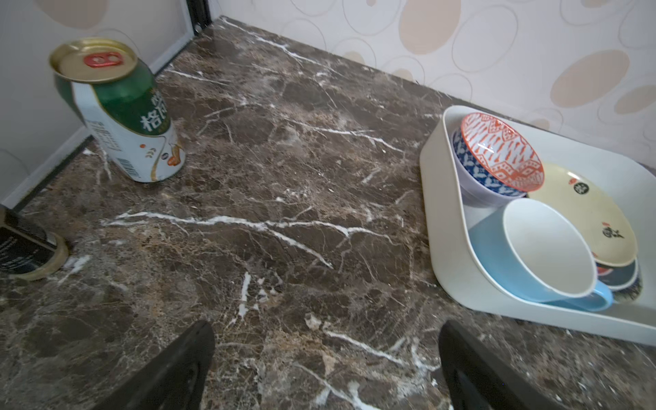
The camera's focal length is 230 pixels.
Fingers closer to the lavender bowl @ (481, 194) or the green drink can? The green drink can
Fingers closer to the red-white patterned bowl @ (501, 149) or the light-blue mug? The light-blue mug
